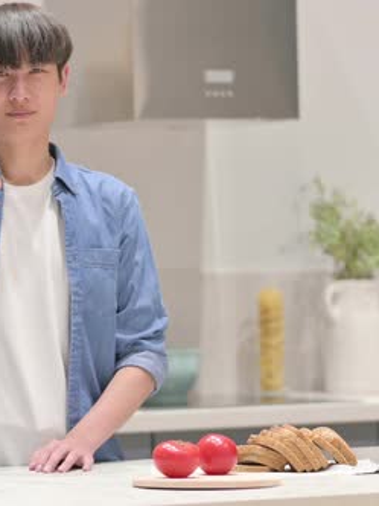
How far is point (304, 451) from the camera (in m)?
3.55
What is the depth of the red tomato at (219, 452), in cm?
338.4
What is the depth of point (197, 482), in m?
3.24
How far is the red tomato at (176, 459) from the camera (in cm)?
332.2
